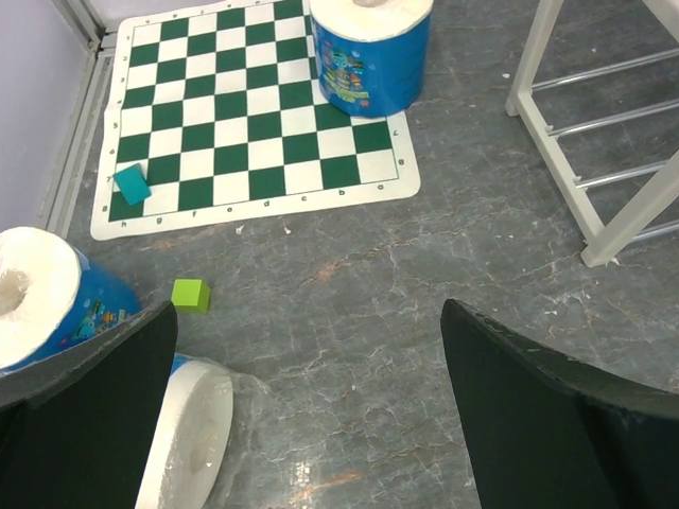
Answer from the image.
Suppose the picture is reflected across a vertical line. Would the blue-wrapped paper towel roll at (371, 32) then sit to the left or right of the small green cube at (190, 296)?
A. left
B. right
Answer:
A.
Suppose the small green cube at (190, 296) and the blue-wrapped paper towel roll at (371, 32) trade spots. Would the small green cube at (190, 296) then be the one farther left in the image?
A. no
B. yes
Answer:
A.
